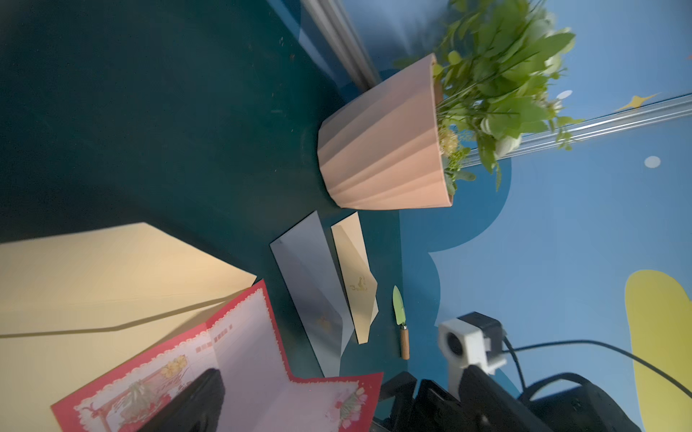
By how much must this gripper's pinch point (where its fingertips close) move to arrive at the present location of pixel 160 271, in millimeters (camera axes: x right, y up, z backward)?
(-139, 20, -90)

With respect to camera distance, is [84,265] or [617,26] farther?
[617,26]

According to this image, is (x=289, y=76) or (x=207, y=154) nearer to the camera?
(x=207, y=154)

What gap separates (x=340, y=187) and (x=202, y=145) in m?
0.195

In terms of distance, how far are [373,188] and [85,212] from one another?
0.935 ft

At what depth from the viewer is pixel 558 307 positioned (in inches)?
23.00

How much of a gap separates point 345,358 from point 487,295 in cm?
46.2

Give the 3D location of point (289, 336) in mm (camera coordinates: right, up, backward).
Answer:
(-65, -125, -301)

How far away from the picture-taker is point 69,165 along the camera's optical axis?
14.8cm

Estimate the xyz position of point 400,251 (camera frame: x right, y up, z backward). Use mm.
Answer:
(176, -63, -731)

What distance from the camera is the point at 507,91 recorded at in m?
0.306

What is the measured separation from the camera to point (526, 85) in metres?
0.296

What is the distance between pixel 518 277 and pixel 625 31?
1.574 ft

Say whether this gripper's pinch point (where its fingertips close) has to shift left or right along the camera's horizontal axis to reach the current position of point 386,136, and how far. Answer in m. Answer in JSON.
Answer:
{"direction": "right", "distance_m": 0.055}

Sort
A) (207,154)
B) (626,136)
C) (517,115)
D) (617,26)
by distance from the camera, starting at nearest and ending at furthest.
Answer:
(207,154), (517,115), (617,26), (626,136)

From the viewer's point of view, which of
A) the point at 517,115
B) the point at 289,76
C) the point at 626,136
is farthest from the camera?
the point at 626,136

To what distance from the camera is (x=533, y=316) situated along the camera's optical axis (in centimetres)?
60.5

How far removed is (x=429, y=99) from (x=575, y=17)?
12.17 inches

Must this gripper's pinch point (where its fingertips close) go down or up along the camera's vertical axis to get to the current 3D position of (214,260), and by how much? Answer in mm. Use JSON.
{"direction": "up", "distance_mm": 24}

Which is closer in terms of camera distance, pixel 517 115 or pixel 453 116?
pixel 517 115

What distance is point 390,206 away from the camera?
0.376 metres

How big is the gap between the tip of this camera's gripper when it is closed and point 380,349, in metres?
0.498

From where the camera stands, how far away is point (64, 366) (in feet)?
0.457

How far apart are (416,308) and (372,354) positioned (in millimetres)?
282

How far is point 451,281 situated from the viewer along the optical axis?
701 millimetres

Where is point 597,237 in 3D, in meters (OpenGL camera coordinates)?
(0.601, -0.017, -0.567)

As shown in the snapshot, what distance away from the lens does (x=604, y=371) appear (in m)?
0.535
